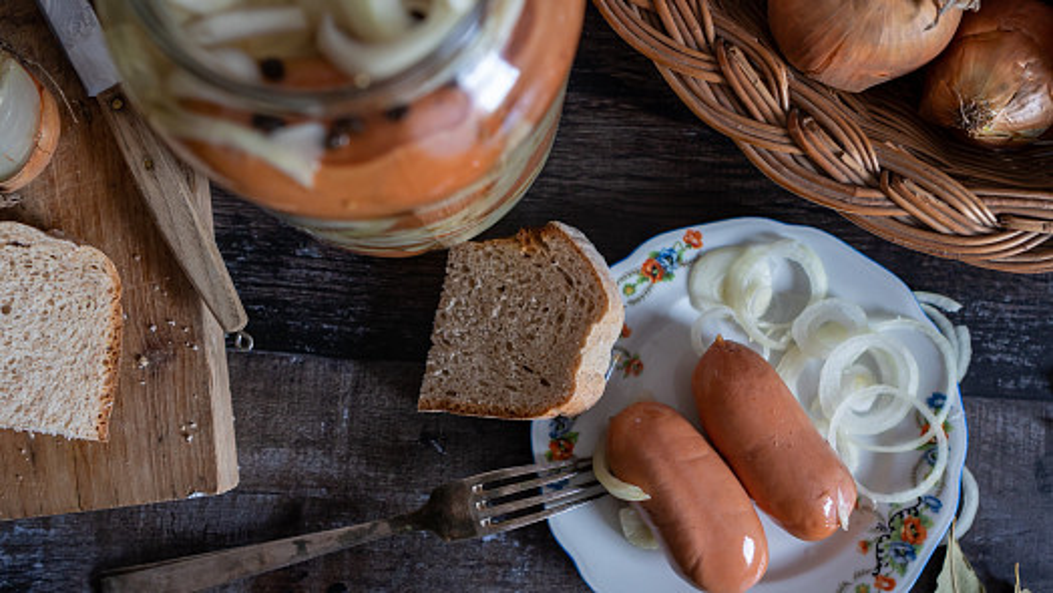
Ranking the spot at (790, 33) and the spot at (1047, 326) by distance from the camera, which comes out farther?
The spot at (1047, 326)
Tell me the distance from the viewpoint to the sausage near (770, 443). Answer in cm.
57.2 cm
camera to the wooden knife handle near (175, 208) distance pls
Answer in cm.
57.9 cm
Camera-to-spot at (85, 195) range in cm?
59.2 cm
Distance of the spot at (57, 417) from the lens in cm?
59.1 cm
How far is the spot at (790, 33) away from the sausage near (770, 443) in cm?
17.1 cm
